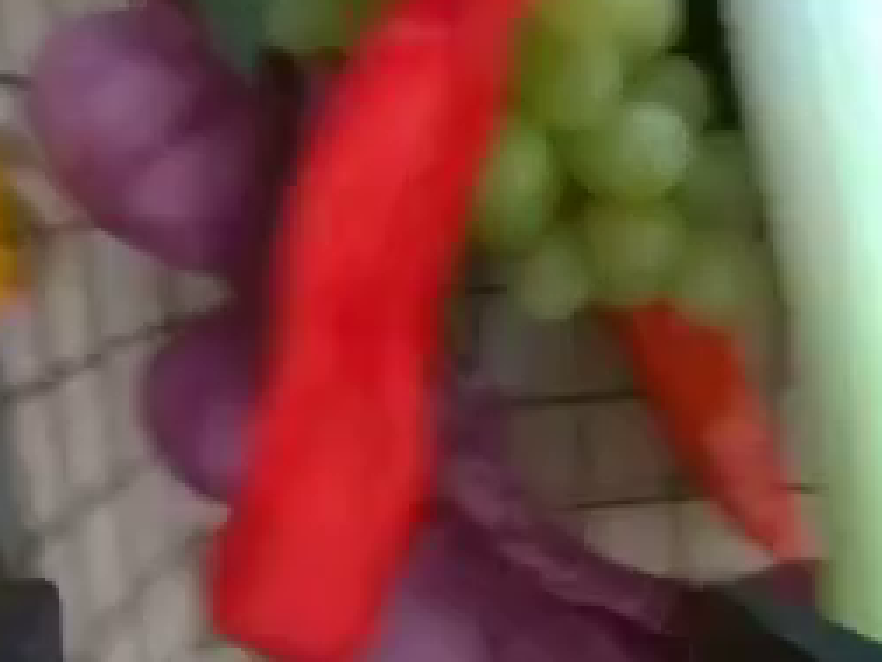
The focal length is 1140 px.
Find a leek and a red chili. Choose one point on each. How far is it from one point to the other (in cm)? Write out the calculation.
Leek: pixel (859, 250), depth ≈ 17.7 cm
Red chili: pixel (362, 267), depth ≈ 17.1 cm
Gap across the image ≈ 7.9 cm
Depth gap = 17.7 − 17.1 = 0.6 cm
Distance = √(gap across the image² + depth gap²) = √(7.9² + 0.6²) = 7.9 cm
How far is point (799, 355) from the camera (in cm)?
18.6
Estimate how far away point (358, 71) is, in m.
0.16
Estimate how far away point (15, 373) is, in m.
0.29
